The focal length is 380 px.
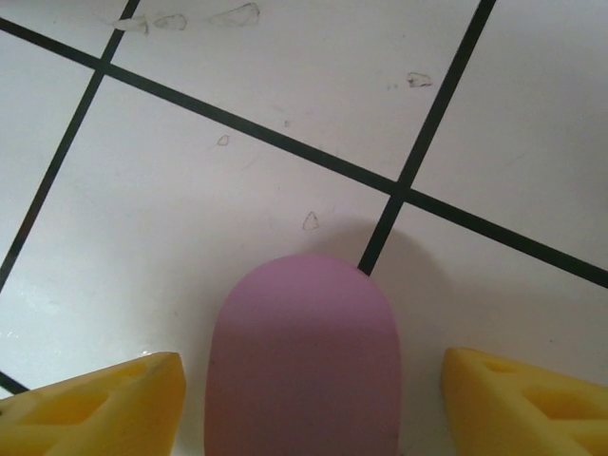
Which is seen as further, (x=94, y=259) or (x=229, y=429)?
(x=94, y=259)

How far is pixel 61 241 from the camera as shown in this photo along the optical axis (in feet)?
0.37

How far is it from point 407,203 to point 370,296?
0.109 ft

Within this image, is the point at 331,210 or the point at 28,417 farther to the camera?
the point at 331,210

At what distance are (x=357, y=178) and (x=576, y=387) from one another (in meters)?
0.07

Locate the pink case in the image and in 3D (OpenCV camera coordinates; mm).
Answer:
(304, 366), at (0, 26, 74)

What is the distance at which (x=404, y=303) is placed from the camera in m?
0.10

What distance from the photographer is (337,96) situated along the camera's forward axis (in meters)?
0.10

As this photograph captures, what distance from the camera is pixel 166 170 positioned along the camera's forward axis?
0.362 ft

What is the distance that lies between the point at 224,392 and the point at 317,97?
0.08 meters

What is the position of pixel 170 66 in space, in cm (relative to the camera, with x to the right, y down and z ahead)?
(-4.0, -5.0, 11.3)

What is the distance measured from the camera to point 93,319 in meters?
0.11

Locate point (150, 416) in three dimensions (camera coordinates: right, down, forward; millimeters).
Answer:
(-31, 38, 76)

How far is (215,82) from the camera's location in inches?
4.34

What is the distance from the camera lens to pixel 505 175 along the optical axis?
0.10m

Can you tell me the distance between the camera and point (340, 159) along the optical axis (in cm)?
10.2

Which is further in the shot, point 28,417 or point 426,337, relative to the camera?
point 426,337

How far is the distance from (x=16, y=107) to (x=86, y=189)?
0.127ft
